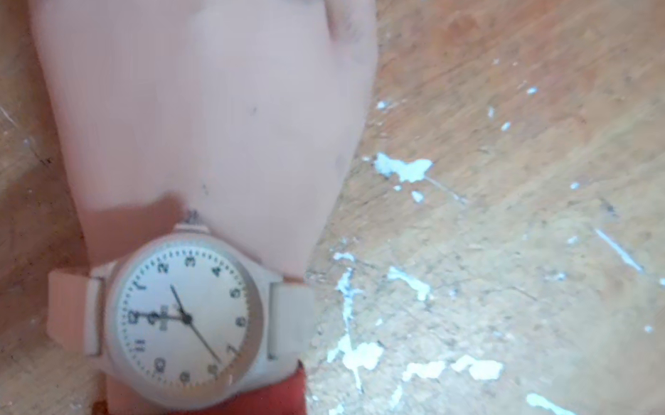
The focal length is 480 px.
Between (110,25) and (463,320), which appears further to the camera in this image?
(463,320)

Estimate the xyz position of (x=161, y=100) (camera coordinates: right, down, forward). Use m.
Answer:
(-0.040, -0.023, 0.108)

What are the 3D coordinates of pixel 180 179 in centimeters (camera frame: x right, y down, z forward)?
(-3.5, -0.6, 10.7)

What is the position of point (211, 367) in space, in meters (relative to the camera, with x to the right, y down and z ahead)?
(-0.024, 0.030, 0.092)

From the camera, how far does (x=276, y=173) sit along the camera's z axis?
11.5 cm

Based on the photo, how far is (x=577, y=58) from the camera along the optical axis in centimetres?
17.4

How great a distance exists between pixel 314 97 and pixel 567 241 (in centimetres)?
9.9

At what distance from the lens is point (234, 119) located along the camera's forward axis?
0.11 meters

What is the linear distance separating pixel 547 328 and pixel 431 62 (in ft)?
0.29

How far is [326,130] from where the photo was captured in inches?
4.85

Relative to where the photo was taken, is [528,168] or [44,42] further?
[528,168]

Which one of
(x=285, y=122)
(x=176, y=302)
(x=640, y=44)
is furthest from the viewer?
(x=640, y=44)

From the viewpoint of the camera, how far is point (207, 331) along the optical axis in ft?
0.30

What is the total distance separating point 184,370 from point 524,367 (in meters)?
0.12

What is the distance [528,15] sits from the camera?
0.17 metres

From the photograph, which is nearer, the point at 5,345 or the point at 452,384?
the point at 5,345

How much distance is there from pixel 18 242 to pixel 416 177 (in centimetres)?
12.2

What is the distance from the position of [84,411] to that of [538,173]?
157mm

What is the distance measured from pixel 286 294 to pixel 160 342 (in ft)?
0.09

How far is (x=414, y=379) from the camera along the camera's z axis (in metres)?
0.16

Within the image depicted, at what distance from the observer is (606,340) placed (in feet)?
0.59

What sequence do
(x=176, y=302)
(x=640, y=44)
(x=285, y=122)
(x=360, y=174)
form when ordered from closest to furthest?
(x=176, y=302), (x=285, y=122), (x=360, y=174), (x=640, y=44)

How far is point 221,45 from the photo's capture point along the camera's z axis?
0.11 meters
